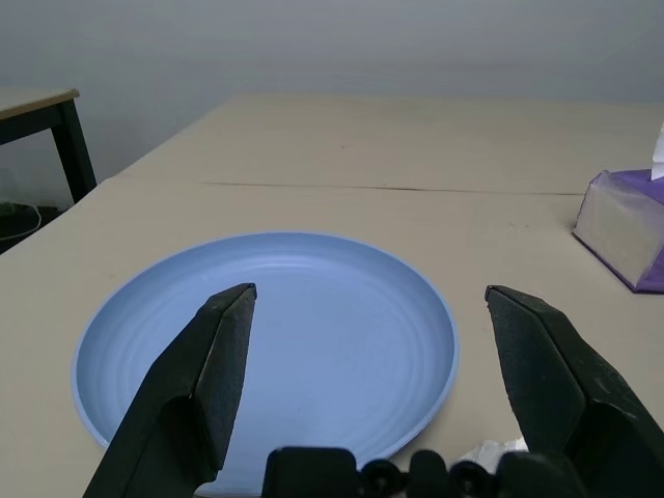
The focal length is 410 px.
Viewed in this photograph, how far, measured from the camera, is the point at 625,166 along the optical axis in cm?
51.6

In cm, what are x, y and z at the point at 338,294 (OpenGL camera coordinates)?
(0.3, -2.6, -26.4)

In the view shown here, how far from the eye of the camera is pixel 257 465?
163 millimetres

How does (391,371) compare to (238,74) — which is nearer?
(391,371)

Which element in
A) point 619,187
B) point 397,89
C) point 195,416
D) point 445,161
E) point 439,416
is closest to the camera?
point 195,416

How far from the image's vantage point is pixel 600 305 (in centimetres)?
26.7

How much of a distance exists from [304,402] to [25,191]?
193.2 centimetres

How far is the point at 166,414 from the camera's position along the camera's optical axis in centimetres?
7.3

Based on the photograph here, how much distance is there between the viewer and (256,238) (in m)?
0.30

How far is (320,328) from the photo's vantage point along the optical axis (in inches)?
9.38

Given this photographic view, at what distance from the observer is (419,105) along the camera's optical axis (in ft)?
2.84

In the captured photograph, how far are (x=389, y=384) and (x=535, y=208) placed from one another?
0.29m

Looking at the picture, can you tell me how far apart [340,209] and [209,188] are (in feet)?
0.51

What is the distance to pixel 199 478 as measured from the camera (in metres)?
0.08

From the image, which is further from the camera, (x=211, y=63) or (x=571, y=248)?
(x=211, y=63)

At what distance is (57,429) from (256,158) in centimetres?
41.7

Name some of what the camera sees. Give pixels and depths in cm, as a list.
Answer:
- blue plate (269, 353): 22.1 cm

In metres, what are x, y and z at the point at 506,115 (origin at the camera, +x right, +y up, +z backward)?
(0.332, 0.266, -0.776)
